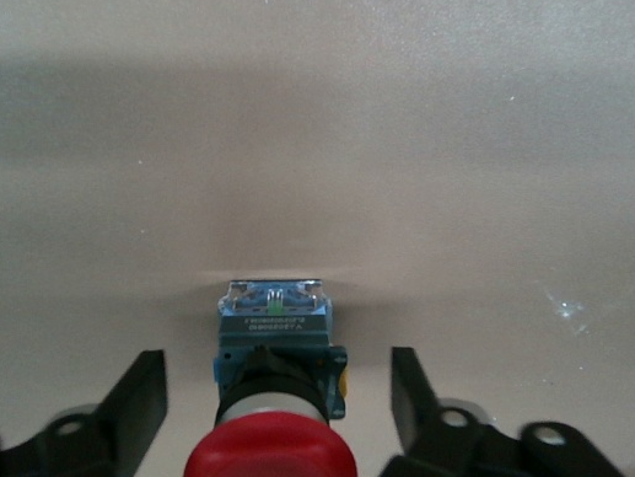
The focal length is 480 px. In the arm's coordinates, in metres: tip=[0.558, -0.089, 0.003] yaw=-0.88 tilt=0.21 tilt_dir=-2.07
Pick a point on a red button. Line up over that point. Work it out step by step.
Red button: at (273, 455)
Going straight down, the gripper lands at: (279, 345)
Offset right in the image: about -0.002 m
Offset up in the image: about 0.026 m, after correcting for the viewing angle (in raw pixels, the point is below the landing spot)
Image right, in the arm's axes = (cos(yaw), sin(yaw)) = (cos(-0.88), sin(-0.88)) = (0.637, -0.771)
Image up, in the arm's axes = (-sin(yaw), cos(yaw)) = (0.771, 0.637)
Move = offset right * image right + offset up * image up = -0.002 * (0.637, -0.771) + 0.026 * (0.771, 0.637) = (0.019, 0.018) m
New position = tip + move = (0.558, -0.089) + (0.019, 0.018) = (0.577, -0.071) m
Length of the move = sqrt(0.019^2 + 0.018^2) = 0.026 m
Lined up to begin with (within 0.02 m)? 0.026 >= 0.02, so no
